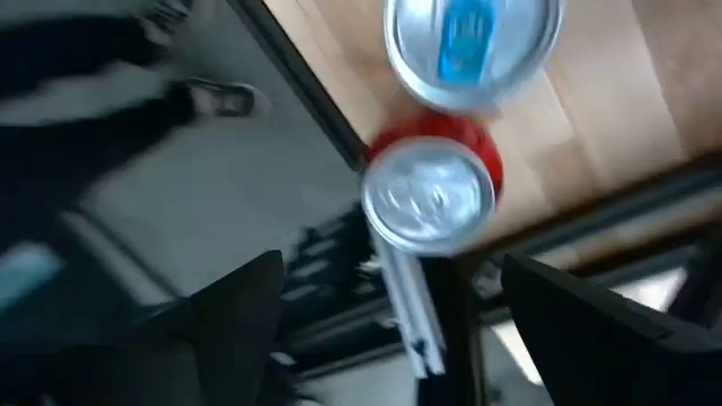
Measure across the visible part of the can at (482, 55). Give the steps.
Actual size ≈ 4.8 cm
Endpoints: (388, 55), (548, 55)
Apparent size = 548 - 388 = 160 px
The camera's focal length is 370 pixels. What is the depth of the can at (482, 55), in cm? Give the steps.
Distance from the camera = focal length · actual size / apparent size = 370 · 4.8 / 160 = 11.1 cm
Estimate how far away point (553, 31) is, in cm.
10.5
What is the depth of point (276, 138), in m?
0.838
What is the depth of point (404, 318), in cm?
24.4
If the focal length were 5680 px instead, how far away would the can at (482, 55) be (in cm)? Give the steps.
Distance from the camera = focal length · actual size / apparent size = 5680 · 4.8 / 160 = 170.4 cm
